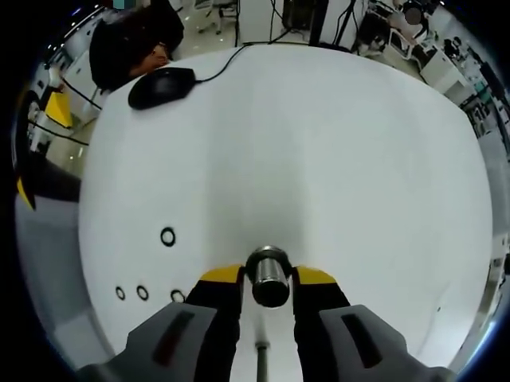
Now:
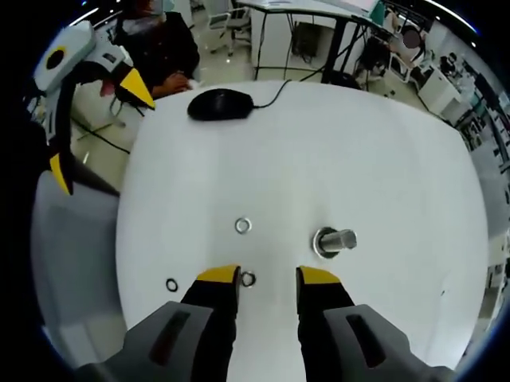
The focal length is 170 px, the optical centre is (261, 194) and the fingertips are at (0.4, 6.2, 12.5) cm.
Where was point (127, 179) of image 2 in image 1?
[85, 183]
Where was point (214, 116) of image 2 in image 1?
[154, 101]
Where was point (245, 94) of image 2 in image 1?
[188, 69]
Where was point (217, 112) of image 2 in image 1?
[157, 96]
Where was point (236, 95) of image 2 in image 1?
[178, 72]
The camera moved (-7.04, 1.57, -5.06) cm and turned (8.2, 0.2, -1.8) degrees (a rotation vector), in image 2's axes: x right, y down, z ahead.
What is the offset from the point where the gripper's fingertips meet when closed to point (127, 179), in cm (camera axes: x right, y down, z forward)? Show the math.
In image 1: (85, 183)
Lens distortion: too large to triangulate
Estimated depth ~ 21.2 cm
Right of the camera ~ -21.8 cm
Down from the camera ~ -2.5 cm
From the fingertips = (right, down, depth) - fingertips = (-21.8, -2.5, 21.2) - (0.4, 6.2, 12.5) = (-22.2, -8.7, 8.7) cm
Between the fingers? no
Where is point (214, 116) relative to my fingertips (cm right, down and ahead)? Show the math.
In image 1: (154, 101)
Lens distortion: too large to triangulate
Estimated depth ~ 23.1 cm
Right of the camera ~ -7.0 cm
Down from the camera ~ -11.8 cm
From the fingertips = (right, down, depth) - fingertips = (-7.0, -11.8, 23.1) - (0.4, 6.2, 12.5) = (-7.4, -18.0, 10.6) cm
Between the fingers? no
